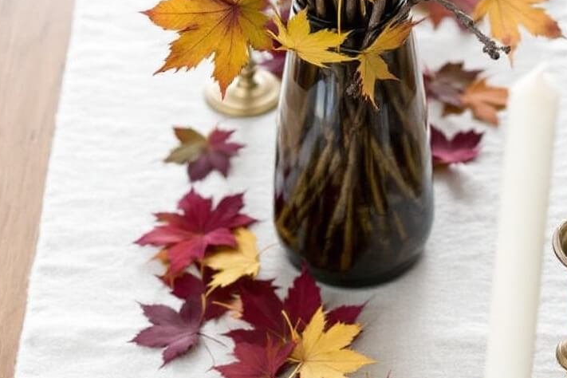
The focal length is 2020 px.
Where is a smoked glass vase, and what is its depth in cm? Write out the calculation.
Pixel: (352, 170)
Edge pixels: (351, 50), (352, 285)
Apparent size = sqrt((352 - 351)**2 + (285 - 50)**2) = 235 px
Real size ~ 15.7 cm
Distance from the camera = focal length * real size / apparent size = 2020 * 15.7 / 235 = 135.0 cm
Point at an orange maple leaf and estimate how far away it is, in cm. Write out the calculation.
Pixel: (213, 28)
Edge pixels: (143, 13), (270, 38)
Apparent size = sqrt((270 - 143)**2 + (38 - 13)**2) = 129 px
Real size ~ 8.0 cm
Distance from the camera = focal length * real size / apparent size = 2020 * 8.0 / 129 = 125.3 cm
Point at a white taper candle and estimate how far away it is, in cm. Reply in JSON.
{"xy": [517, 261], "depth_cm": 105.0}
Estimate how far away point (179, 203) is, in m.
1.467
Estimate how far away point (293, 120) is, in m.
1.344
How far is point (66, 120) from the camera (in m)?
1.538
